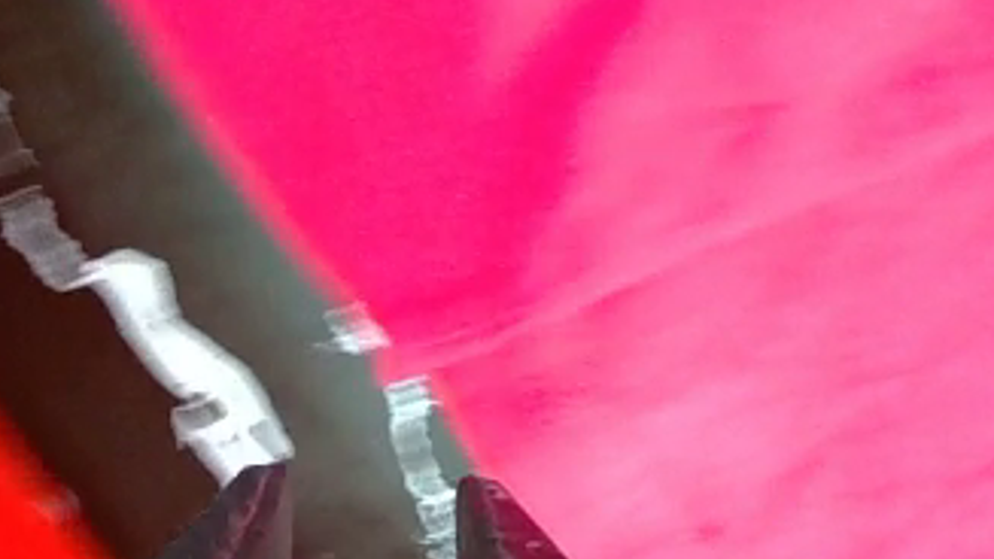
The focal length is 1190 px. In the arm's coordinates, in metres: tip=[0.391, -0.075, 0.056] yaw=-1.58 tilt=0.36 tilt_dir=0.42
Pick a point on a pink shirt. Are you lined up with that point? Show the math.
Pink shirt: at (870, 59)
Going straight down, the gripper lands at: (418, 324)
Error right in the picture ≈ 0.058 m
Error up in the picture ≈ 0.048 m
Picture right, in the arm's axes = (cos(yaw), sin(yaw)) = (cos(-1.58), sin(-1.58)) = (-0.009, -1.000)
Picture up, in the arm's axes = (-sin(yaw), cos(yaw)) = (1.000, -0.009)
Move = error right × picture right + error up × picture up = 0.058 × (-0.009, -1.000) + 0.048 × (1.000, -0.009) = (0.047, -0.058) m
New position = tip + move = (0.391, -0.075) + (0.047, -0.058) = (0.438, -0.133) m
Distance to move = √(0.047² + (-0.058)²) = 0.075 m
Lined up (within 0.02 m)? 0.075 ≥ 0.02, so no
